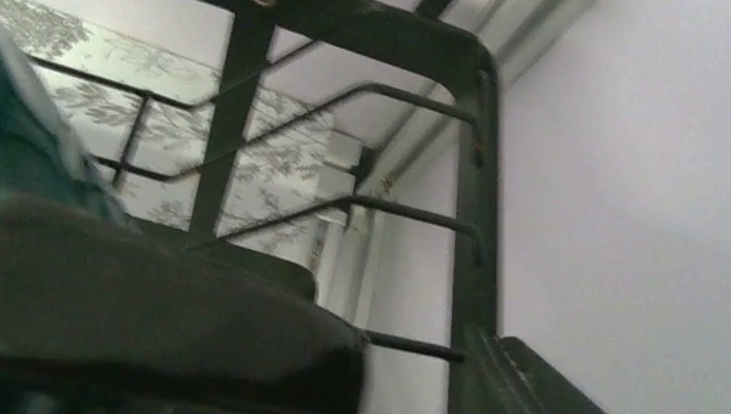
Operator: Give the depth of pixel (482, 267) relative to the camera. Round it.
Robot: 0.11 meters.
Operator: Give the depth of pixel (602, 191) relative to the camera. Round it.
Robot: 0.22 meters.
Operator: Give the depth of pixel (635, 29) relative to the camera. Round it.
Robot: 0.23 meters.
